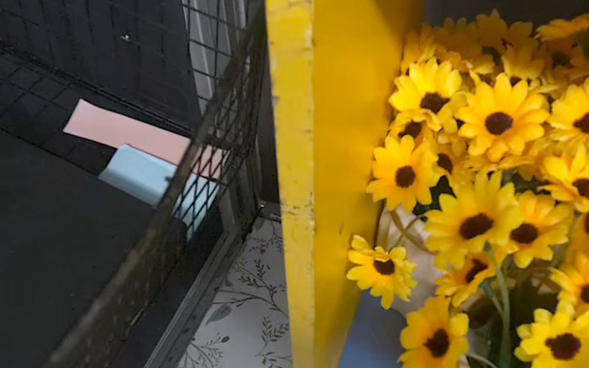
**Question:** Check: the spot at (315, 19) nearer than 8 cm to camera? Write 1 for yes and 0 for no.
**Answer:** 0

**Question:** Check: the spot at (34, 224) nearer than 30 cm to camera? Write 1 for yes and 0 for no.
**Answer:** 1

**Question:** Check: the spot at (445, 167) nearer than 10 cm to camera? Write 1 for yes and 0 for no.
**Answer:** 0

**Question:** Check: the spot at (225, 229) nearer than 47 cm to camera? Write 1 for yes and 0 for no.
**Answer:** 0

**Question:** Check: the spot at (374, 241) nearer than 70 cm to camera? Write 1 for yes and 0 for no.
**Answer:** 1

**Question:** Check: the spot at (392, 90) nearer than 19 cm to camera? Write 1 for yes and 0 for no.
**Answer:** 0

